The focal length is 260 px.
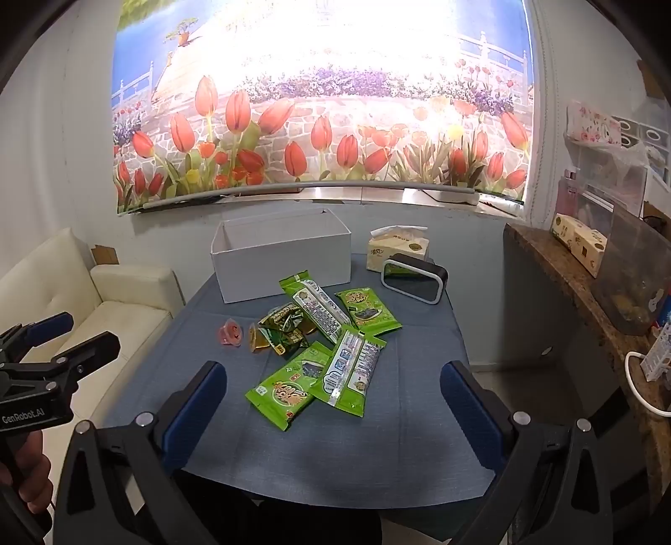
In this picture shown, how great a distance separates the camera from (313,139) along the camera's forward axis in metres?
0.61

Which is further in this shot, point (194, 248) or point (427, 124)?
point (194, 248)

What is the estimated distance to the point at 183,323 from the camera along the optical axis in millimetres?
467

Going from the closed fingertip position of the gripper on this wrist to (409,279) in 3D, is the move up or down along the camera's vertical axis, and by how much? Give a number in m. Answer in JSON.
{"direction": "up", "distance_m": 0.057}

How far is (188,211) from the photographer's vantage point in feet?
2.58

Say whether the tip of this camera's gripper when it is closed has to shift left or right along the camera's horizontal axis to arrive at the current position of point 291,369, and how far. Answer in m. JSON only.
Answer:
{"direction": "left", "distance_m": 0.060}

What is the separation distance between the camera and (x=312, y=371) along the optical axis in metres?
0.36

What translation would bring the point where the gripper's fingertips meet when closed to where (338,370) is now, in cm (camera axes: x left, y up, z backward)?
(-0.9, -7.7, -21.8)

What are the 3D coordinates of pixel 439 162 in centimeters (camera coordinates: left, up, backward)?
(-30.8, 36.2, -62.5)

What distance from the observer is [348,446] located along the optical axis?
0.910 feet

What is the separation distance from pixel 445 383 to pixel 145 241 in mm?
1167

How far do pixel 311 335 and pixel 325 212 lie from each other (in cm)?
37.0

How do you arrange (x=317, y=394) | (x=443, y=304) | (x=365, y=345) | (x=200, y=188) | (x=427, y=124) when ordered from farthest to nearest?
1. (x=200, y=188)
2. (x=427, y=124)
3. (x=443, y=304)
4. (x=365, y=345)
5. (x=317, y=394)

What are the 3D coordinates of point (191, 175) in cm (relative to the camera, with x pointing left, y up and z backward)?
(43.6, 35.7, -66.4)

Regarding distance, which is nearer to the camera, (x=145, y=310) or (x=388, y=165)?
(x=388, y=165)

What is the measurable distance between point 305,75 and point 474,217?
2.066 ft

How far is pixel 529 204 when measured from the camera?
0.62 m

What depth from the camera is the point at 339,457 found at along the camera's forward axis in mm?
265

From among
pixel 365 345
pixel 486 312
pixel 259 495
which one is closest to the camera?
pixel 259 495

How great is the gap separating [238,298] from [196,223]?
0.48 meters

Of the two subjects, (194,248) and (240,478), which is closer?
(240,478)

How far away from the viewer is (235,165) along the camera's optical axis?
65.3 centimetres

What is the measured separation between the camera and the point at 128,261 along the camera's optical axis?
37.39 inches

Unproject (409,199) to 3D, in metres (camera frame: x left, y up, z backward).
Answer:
(-0.238, 0.275, -0.731)

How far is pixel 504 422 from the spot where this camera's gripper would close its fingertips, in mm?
88

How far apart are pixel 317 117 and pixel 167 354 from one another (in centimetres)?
65.6

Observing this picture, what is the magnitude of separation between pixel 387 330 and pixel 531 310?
0.80 m
